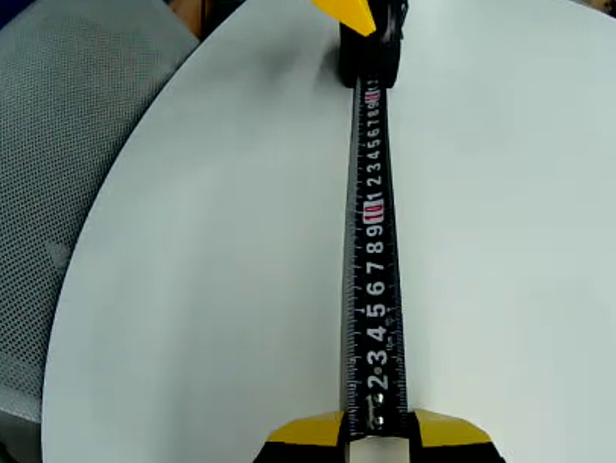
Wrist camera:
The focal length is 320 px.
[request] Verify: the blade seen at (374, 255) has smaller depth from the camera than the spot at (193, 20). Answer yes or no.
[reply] Yes
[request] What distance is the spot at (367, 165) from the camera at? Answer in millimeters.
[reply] About 172mm
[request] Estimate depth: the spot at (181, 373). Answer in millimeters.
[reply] About 146mm
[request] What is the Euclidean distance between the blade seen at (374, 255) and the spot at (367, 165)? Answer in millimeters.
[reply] About 57mm
